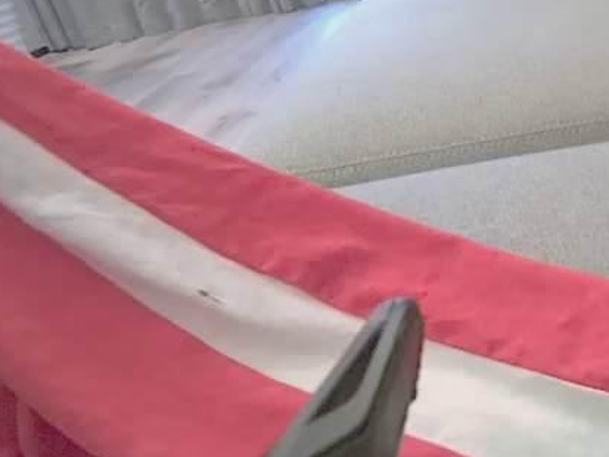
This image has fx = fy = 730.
Determine the distance from the spot at 497,154 to the spot at 547,448. Answer in mm. Answer in JSON.
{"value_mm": 458}

Determine the distance from the spot at 168,213 to the spot at 419,109. Answer in mm. Answer in JSON.
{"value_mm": 446}

Determine the distance from the spot at 273,59 to the spot at 466,422. Answer in mm. Answer in JSON.
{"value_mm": 2785}

Quick one: depth of the spot at 419,109 (mm)? Answer in JSON.
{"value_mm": 678}

Guess how far the spot at 497,154 is from the lens. Answer in mm. Answer in JSON.
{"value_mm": 626}

